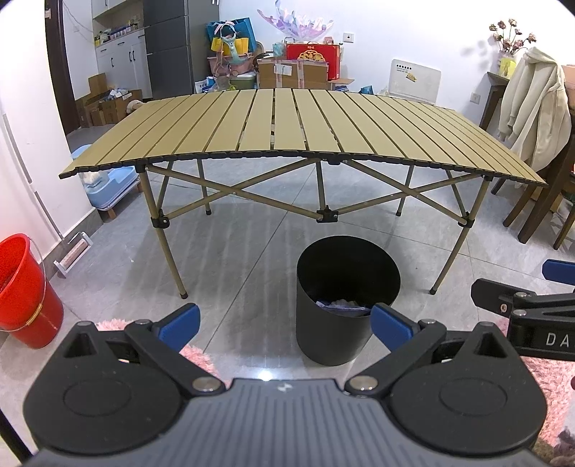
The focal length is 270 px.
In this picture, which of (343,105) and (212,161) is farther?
(212,161)

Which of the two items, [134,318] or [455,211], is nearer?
[134,318]

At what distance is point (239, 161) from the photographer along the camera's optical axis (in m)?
1.469

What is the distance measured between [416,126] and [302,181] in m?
0.755

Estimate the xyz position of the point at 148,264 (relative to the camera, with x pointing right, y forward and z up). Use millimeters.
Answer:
(-504, 891, -91)

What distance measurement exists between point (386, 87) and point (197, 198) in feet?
6.128

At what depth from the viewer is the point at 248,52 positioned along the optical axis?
1946 mm

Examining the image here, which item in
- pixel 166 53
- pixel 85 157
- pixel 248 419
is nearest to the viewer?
pixel 248 419

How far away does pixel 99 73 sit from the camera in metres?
2.328

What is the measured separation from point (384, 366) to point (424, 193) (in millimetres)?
1413

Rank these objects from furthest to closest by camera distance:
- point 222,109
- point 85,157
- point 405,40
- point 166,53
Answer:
point 166,53 → point 405,40 → point 222,109 → point 85,157

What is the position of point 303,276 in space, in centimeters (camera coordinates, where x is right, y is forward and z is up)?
(4.1, 61.7, -8.5)

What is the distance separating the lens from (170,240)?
987 millimetres

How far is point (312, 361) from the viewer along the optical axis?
0.658 m

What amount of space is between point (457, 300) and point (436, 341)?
0.911 m

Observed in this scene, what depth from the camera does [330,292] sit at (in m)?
0.731

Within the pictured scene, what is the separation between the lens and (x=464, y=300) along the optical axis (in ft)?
2.573

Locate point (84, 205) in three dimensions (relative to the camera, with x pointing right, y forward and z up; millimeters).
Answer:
(-894, 940, 152)

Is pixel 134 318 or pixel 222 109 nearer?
pixel 222 109

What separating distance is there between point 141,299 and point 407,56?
2.462m

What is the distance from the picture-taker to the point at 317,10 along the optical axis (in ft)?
5.459

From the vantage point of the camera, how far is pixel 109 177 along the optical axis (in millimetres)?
1148

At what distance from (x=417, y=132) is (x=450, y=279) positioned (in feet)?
1.917
